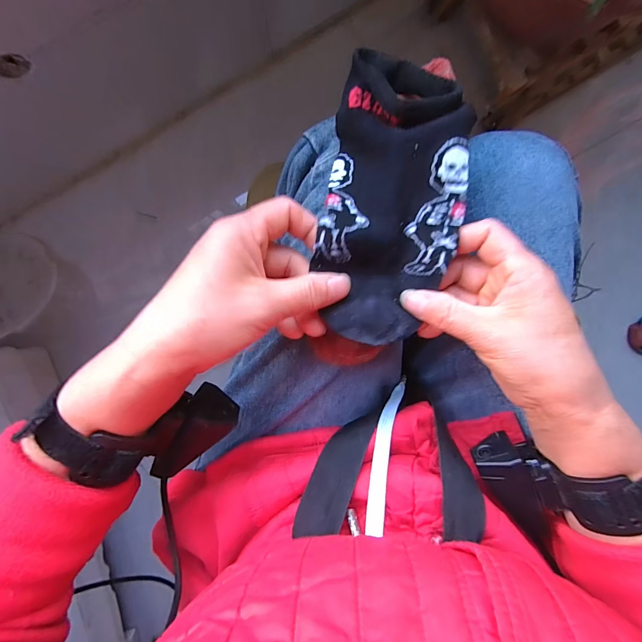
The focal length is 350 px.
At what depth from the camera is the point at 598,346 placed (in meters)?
0.818

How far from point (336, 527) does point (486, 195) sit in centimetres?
25.1

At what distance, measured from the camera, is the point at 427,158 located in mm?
212

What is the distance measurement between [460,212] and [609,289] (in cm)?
80.8

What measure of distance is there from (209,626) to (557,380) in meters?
0.198

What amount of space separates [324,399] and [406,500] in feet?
0.300

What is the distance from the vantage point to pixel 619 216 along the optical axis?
2.367 feet

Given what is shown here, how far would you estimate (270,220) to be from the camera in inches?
7.73

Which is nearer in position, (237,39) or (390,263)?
(390,263)

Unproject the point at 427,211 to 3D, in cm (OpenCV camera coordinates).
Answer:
(6.7, -6.9, 21.7)

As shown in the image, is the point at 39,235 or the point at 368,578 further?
the point at 39,235

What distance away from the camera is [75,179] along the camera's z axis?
672 mm

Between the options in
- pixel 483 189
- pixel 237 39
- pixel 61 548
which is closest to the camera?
pixel 61 548

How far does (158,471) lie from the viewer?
0.793 ft

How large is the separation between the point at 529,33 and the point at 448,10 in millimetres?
335

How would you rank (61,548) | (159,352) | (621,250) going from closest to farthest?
(159,352)
(61,548)
(621,250)

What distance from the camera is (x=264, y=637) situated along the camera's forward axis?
4.87 inches

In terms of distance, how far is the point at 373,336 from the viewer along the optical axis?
212 millimetres

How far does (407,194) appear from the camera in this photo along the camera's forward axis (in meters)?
0.221

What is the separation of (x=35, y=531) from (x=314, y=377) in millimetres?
180

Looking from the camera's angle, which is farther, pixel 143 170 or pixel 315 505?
pixel 143 170

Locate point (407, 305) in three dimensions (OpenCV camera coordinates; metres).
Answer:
(0.056, -0.010, 0.225)

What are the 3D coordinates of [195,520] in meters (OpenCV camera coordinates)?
(-0.099, 0.157, 0.274)
